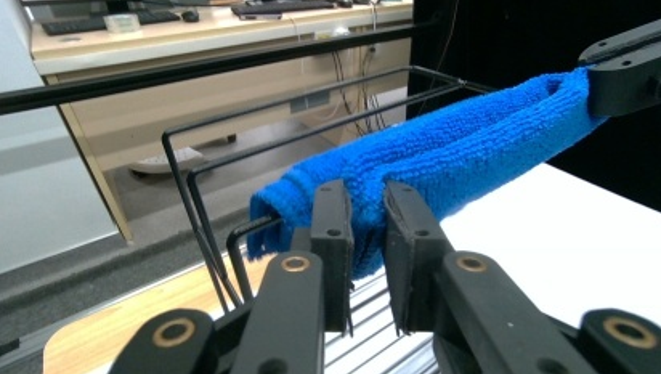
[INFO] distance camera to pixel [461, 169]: 0.138 m
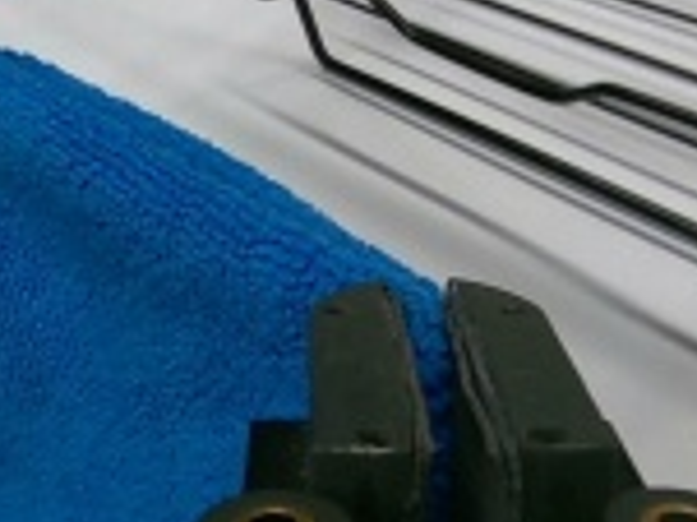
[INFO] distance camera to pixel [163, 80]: 0.356 m
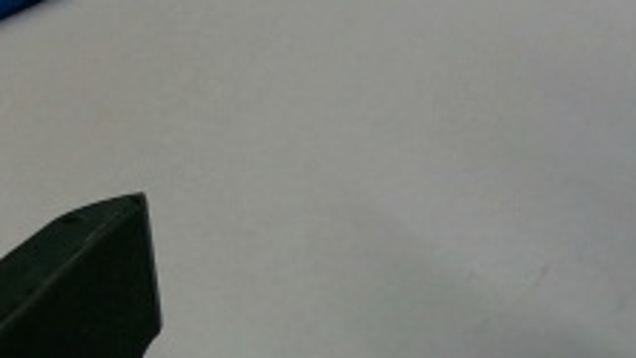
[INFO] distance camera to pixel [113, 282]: 0.086 m
